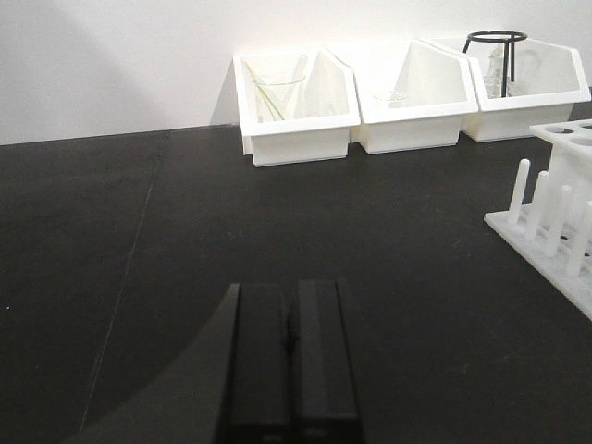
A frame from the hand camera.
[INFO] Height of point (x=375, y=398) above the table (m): 0.186
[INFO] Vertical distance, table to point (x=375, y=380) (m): 0.185
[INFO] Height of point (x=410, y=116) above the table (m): 0.058
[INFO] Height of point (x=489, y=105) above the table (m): 0.060
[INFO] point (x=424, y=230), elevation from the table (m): 0.000
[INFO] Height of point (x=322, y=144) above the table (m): 0.025
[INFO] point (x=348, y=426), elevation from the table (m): 0.186
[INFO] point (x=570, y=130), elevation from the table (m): 0.098
